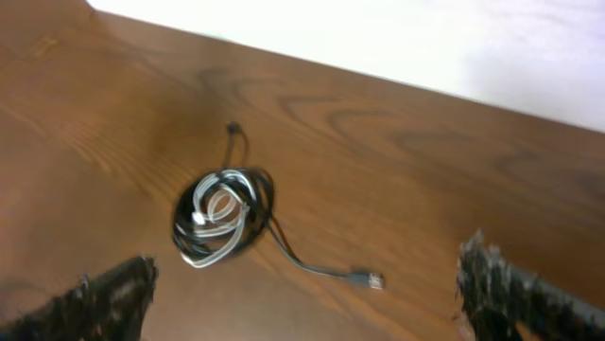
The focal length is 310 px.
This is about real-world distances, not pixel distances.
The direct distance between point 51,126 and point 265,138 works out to 475 millimetres.
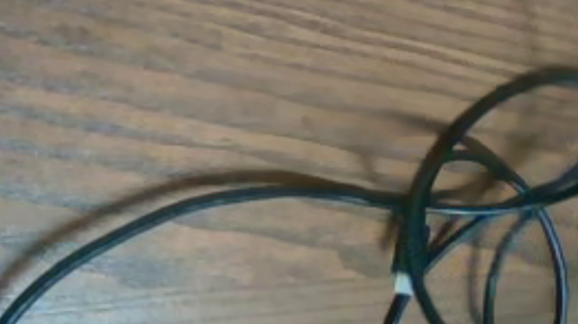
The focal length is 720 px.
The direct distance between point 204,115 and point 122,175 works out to 32 millimetres.
